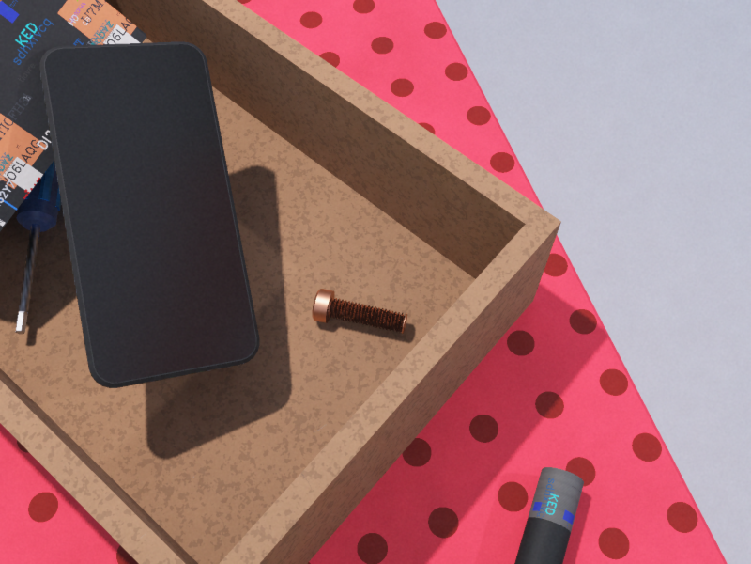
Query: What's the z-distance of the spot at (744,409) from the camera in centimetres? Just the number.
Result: 110.9
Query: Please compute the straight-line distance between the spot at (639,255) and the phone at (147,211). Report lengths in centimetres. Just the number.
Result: 98.9
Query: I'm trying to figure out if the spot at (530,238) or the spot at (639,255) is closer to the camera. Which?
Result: spot at (530,238)
